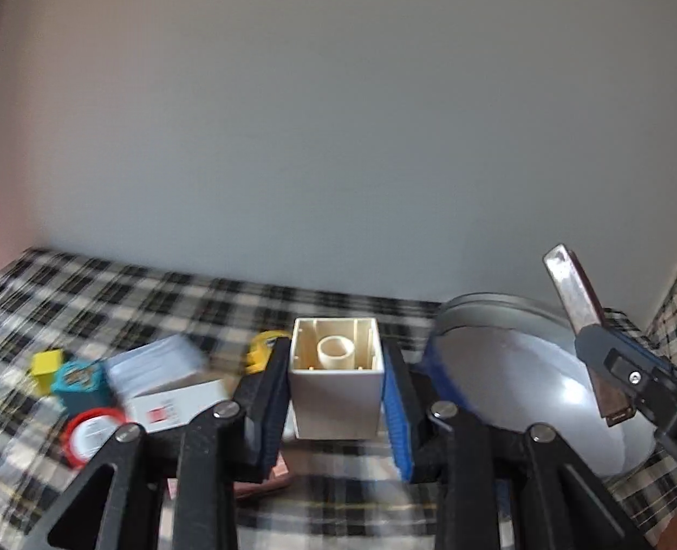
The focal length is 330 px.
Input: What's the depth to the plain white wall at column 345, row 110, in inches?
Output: 13.8 in
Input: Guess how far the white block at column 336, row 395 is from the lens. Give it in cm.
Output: 10.8 cm
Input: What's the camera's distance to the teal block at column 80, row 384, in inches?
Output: 7.2 in
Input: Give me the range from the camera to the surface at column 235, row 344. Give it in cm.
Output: 31.5 cm
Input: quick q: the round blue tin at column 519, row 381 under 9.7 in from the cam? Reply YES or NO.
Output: NO
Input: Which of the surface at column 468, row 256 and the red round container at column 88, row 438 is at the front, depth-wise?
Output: the red round container at column 88, row 438
